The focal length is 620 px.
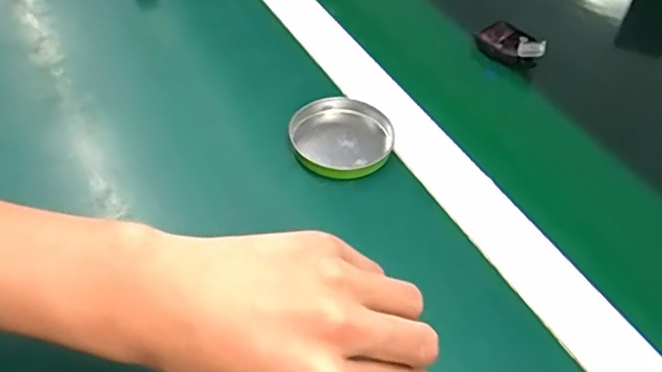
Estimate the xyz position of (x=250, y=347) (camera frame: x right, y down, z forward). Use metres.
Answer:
(-0.030, 0.060, 0.230)

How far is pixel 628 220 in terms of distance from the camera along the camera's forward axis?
1.05 m

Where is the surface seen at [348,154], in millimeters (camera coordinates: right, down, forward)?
(11, -20, 397)

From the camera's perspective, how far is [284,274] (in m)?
0.24

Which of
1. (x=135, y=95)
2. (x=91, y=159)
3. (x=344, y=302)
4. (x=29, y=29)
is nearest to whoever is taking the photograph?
(x=344, y=302)

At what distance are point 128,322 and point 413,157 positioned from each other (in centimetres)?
21.6

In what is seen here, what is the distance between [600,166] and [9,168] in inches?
36.41

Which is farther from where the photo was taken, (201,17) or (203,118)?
(201,17)

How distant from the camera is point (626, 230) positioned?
3.443ft

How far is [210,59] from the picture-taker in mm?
455

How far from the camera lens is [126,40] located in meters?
0.47

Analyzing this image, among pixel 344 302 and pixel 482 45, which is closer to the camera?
pixel 344 302

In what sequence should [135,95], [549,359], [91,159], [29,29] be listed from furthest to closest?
[29,29] > [135,95] > [91,159] > [549,359]

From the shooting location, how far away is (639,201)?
101.4 cm

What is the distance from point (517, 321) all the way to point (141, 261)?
0.20m

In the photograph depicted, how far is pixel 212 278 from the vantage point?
0.25 meters

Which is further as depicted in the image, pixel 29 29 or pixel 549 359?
pixel 29 29

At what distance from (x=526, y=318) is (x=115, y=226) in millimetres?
214

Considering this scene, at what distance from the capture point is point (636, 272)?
3.479ft

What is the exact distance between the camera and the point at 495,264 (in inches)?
13.70

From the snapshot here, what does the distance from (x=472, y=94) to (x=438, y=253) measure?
1044mm

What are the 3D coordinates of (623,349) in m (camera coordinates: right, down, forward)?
(0.148, 0.083, 0.316)

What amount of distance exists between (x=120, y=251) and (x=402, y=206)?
179 millimetres
